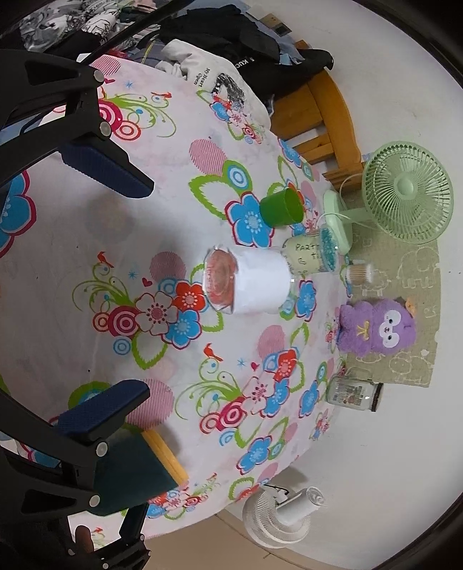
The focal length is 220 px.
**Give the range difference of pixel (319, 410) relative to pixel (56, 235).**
28.9 centimeters

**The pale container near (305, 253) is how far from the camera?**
29.2 centimeters

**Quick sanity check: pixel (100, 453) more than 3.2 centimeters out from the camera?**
yes

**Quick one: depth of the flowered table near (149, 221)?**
19.8 centimeters

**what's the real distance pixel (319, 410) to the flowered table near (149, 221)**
54.1 centimeters

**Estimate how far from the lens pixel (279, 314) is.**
31.8 centimeters

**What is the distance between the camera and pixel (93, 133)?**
5.7 centimeters

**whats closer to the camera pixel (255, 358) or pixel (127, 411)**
pixel (127, 411)

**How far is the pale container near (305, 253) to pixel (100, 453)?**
31.3 centimeters

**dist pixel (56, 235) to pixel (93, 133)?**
12.3 centimeters

